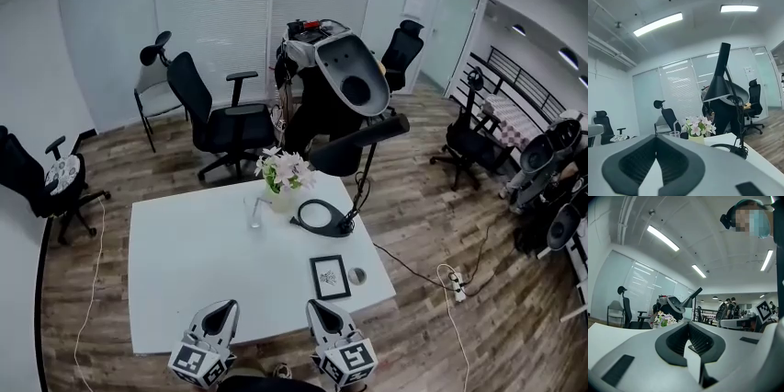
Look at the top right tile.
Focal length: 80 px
Let me know the depth of the spot at (611, 44). Answer in m. Round it.
=> I'd estimate 1.8 m.
Has the spot at (603, 111) got more than 0.7 m of space between it and the camera? Answer yes or no.
=> yes
What's the z-distance of the spot at (665, 20) from the camera, in m? Round it.
=> Roughly 1.4 m from the viewpoint.
Estimate depth: the spot at (714, 32). Answer in m. Round it.
=> Close to 2.6 m.
What distance is the spot at (687, 30) from the camera at, in m? Round it.
=> I'd estimate 2.7 m.
need distance the spot at (659, 32) to the spot at (619, 111)
Answer in m. Round it.
=> It comes to 3.0 m.
